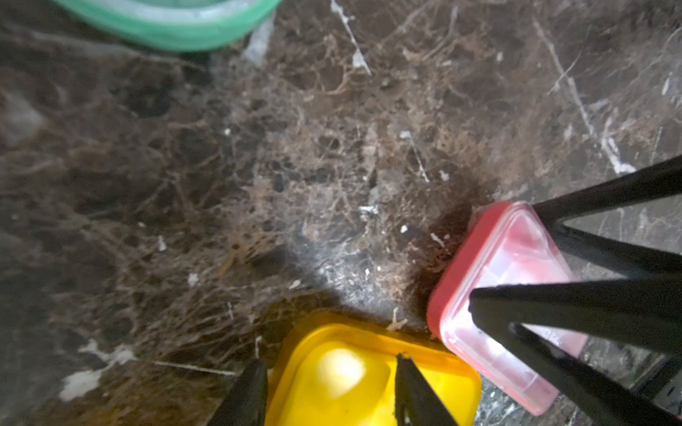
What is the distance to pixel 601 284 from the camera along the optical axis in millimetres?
76

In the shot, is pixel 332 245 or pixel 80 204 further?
pixel 332 245

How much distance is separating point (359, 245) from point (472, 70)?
0.087 metres

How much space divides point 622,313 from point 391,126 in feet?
0.273

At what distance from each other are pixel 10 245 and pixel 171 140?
4.5 centimetres

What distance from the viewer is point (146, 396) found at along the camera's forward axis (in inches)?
3.23

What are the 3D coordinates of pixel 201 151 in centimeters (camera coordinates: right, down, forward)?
(-4.2, -1.7, 8.0)

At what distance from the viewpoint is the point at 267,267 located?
0.094m

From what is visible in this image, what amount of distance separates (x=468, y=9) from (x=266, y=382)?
15.6cm

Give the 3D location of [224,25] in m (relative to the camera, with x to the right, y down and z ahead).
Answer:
(-0.028, -0.042, 0.065)

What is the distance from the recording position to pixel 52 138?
0.214ft

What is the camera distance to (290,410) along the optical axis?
84mm

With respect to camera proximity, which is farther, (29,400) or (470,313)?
(470,313)

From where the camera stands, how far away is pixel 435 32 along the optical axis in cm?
11.1

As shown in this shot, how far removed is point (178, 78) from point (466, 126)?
11.4 cm

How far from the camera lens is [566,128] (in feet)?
0.520

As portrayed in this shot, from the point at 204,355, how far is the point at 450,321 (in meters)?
0.095

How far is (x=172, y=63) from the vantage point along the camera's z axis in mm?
75

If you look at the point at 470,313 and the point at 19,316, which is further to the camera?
the point at 470,313

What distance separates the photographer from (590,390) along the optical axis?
82 millimetres

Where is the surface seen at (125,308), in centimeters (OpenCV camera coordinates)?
(-6.4, 2.7, 7.7)
